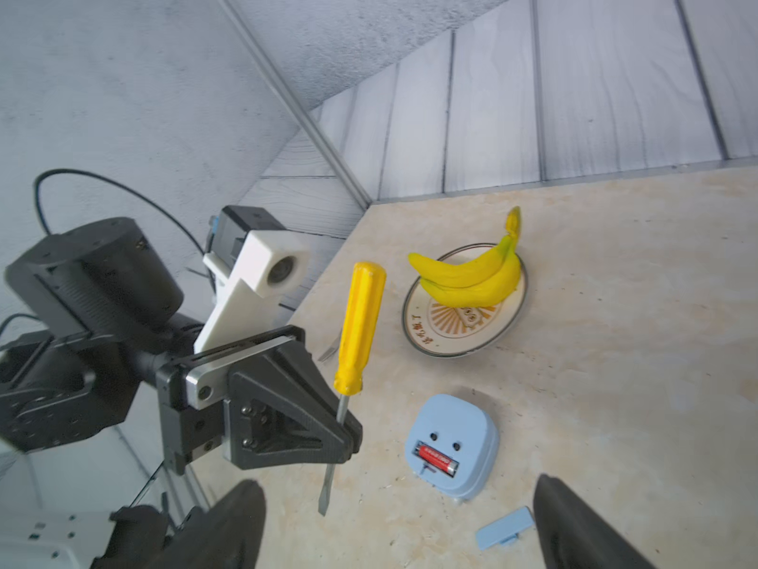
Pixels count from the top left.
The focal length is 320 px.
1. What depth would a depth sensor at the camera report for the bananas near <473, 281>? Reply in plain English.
I'd estimate 43.1 cm.
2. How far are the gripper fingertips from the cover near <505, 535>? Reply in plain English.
27.3 cm, roughly.
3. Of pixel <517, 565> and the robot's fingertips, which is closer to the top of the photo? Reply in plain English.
The robot's fingertips are closer to the top edge than pixel <517, 565>.
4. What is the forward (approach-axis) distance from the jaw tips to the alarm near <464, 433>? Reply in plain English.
Estimated 18.1 cm.
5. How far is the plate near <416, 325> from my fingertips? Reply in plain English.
Estimated at 39.6 cm.
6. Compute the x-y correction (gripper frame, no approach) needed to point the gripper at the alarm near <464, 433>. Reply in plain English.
Aligning the claw with the alarm near <464, 433> in gripper coordinates takes 6.5 cm to the right and 17.8 cm down.
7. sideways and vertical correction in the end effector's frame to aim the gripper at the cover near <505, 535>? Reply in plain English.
In the gripper's own frame, pointing the fingers straight at the cover near <505, 535> calls for a shift of 9.7 cm to the right and 22.9 cm down.
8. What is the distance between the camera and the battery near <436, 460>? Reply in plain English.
The depth is 33.6 cm.
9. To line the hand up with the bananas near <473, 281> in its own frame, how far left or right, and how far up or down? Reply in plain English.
Go 9.5 cm to the right and 8.2 cm down.
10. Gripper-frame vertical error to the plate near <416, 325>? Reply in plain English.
In the gripper frame, the vertical correction needed to align with the plate near <416, 325> is 16.2 cm down.
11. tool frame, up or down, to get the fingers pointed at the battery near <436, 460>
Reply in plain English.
Shift down.
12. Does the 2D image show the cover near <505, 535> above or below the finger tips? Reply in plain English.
The cover near <505, 535> appears below the finger tips in the 2D image.
